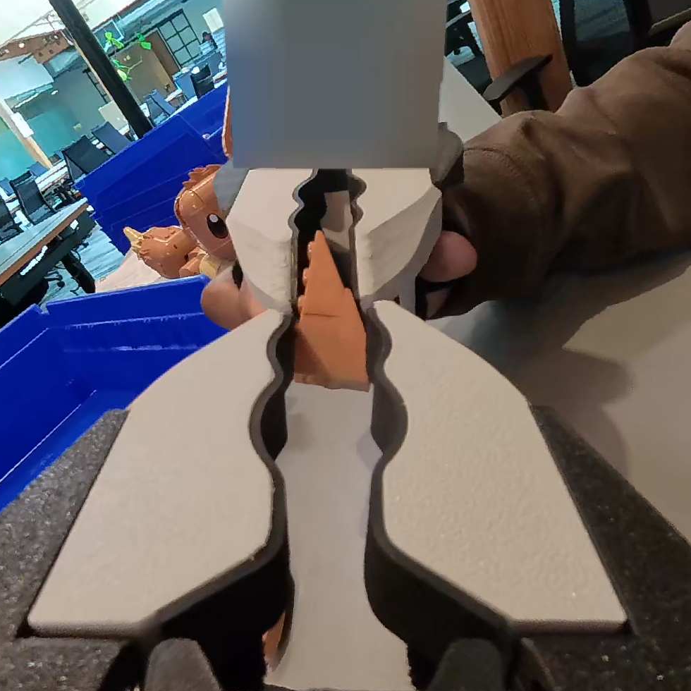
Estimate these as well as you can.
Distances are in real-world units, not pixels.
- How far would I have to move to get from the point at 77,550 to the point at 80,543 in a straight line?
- 0.1 centimeters.
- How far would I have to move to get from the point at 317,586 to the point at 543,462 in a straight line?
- 20.2 centimeters.
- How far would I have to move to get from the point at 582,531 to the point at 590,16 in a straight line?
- 171.3 centimeters.
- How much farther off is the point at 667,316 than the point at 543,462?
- 21.1 centimeters.
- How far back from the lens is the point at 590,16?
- 145.2 centimeters.
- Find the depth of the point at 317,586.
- 25.8 centimeters.
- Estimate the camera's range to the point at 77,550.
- 6.9 centimeters.
